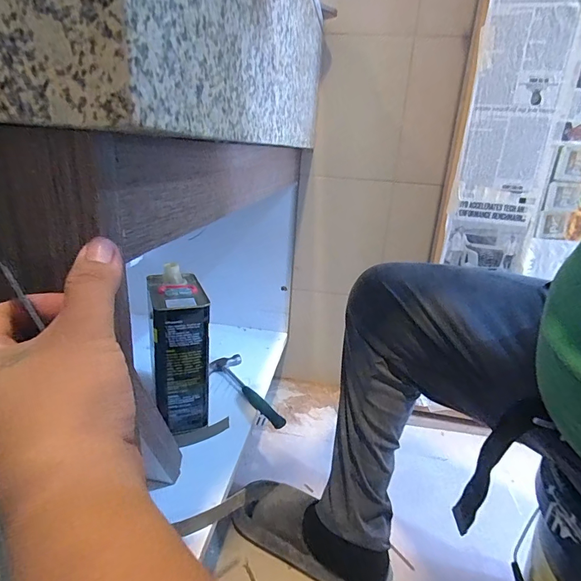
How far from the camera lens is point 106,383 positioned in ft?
0.534

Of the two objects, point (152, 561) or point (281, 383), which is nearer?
point (152, 561)

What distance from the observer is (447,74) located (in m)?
0.840

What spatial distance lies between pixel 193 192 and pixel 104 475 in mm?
240

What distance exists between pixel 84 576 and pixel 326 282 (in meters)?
0.960

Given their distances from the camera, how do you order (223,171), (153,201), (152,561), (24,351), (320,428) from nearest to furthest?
(152,561), (24,351), (153,201), (223,171), (320,428)

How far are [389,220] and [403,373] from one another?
51.6 centimetres

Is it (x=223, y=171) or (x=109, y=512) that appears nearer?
(x=109, y=512)

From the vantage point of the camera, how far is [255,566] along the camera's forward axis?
2.086 ft

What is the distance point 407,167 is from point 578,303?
0.715m

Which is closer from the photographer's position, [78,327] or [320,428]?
[78,327]

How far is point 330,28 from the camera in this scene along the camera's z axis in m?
0.821

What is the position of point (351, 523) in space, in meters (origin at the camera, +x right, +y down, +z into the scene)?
(0.094, 0.358, 0.587)

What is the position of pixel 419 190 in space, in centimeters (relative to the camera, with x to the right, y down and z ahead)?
(31.2, -24.3, 92.6)

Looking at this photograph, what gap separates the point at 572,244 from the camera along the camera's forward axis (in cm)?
77.7

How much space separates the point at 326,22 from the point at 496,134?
42.1 cm

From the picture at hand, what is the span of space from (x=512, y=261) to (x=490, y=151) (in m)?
0.233

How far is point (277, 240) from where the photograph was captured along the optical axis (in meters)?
1.023

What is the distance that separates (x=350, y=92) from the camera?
0.887m

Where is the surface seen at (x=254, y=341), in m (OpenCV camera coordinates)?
(-0.097, 0.139, 1.034)

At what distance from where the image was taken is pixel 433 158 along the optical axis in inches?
35.26

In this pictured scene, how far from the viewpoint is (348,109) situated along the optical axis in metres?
0.903

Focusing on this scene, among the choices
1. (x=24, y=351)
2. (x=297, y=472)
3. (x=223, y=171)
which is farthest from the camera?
(x=297, y=472)
